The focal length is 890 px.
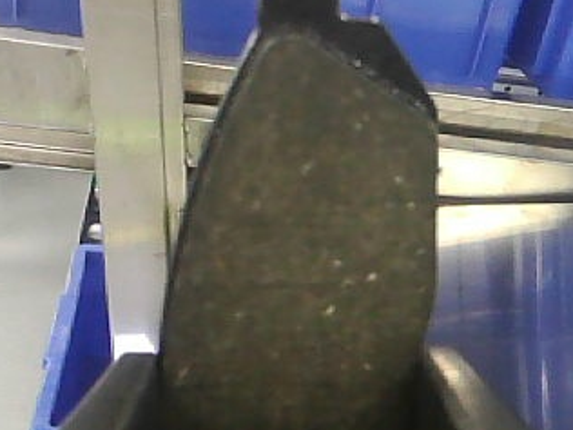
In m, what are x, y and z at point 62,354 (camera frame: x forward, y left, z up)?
(0.982, 0.244, -0.152)

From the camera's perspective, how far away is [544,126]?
0.72m

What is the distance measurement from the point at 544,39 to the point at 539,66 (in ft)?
0.08

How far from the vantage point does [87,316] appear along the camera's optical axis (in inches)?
42.59

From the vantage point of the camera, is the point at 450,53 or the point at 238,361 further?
the point at 450,53

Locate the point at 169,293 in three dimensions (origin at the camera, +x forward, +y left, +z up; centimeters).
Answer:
(11.1, 1.4, -1.0)

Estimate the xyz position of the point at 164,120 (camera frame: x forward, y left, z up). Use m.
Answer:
(0.625, 0.086, 0.066)

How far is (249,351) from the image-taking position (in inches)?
4.27

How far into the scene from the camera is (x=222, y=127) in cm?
10.7

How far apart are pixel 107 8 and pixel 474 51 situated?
34.2 cm

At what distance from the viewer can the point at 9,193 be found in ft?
7.66

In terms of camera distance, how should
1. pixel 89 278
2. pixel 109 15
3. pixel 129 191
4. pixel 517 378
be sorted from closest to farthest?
pixel 517 378, pixel 109 15, pixel 129 191, pixel 89 278

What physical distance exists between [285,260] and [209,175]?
0.045 feet

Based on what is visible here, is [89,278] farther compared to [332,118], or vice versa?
[89,278]

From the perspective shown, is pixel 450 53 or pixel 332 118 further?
pixel 450 53

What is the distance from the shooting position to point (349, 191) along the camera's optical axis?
0.355ft

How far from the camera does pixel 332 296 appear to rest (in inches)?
4.28

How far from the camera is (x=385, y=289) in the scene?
11.0cm

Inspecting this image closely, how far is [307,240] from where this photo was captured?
108 mm

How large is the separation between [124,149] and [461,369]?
0.54 meters

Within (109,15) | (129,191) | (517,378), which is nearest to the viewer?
(517,378)

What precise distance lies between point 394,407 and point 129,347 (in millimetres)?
616

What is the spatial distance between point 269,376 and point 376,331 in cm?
1.4
